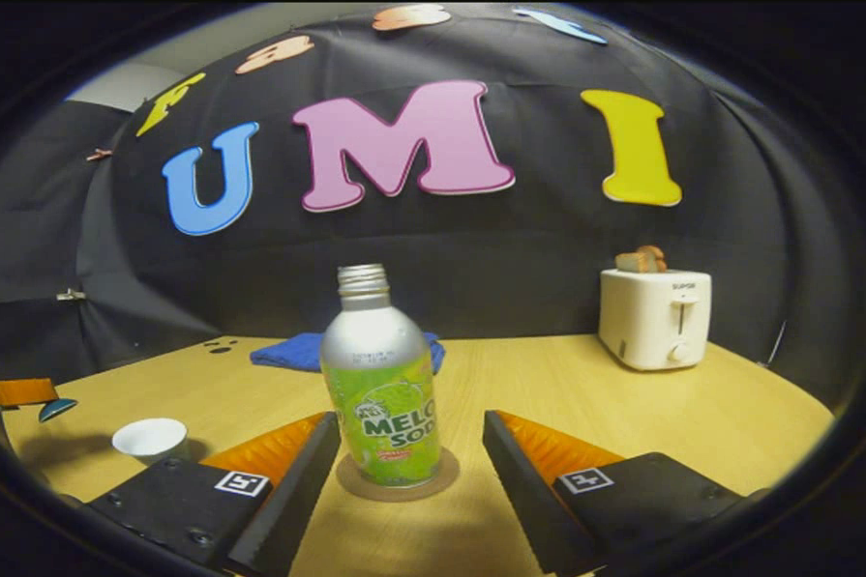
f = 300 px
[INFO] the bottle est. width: 0.060 meters
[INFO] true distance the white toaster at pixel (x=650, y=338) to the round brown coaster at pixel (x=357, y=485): 0.400 meters
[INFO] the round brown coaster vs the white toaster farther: the white toaster
